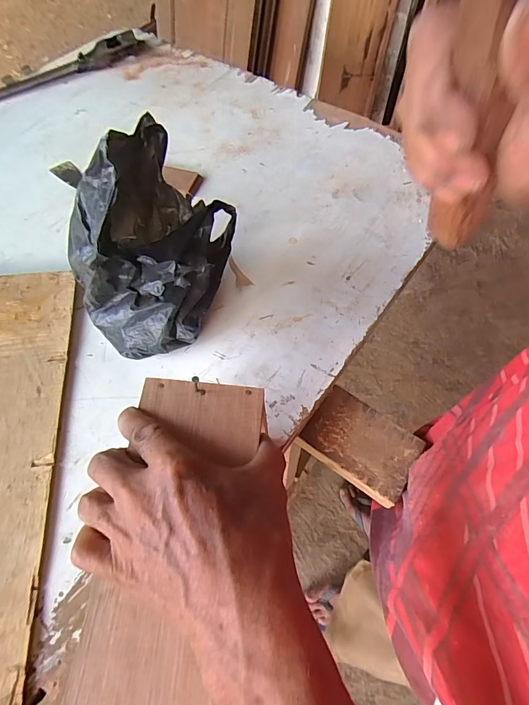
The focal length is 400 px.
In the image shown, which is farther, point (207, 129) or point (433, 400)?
point (433, 400)

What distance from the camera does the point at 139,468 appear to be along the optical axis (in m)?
0.244

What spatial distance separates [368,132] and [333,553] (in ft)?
3.560

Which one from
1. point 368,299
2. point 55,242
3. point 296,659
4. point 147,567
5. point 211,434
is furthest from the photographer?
point 55,242

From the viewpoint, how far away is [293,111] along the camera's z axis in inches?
29.47

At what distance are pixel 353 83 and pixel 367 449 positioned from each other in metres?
1.851

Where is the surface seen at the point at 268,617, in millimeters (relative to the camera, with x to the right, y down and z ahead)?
(2, 119, 178)

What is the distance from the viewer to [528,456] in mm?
233

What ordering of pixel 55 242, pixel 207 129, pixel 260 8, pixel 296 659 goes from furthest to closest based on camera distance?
pixel 260 8 → pixel 207 129 → pixel 55 242 → pixel 296 659

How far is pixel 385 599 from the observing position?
0.379 meters

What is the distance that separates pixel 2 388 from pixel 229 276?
12.33 inches

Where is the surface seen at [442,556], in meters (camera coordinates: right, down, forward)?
(0.132, 0.151, 0.293)

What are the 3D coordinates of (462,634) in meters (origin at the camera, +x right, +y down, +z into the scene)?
(0.128, 0.182, 0.256)

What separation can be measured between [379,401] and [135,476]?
1.287 m

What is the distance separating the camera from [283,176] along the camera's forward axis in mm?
658

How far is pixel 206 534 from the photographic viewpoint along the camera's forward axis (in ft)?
0.660

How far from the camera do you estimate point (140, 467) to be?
0.245 m

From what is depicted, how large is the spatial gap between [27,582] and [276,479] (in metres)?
0.291

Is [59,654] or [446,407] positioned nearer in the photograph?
[59,654]

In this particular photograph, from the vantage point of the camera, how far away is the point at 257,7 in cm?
173.8

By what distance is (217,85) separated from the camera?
78.5 cm

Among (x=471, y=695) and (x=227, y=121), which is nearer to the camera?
(x=471, y=695)

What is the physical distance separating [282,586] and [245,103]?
83.9 cm
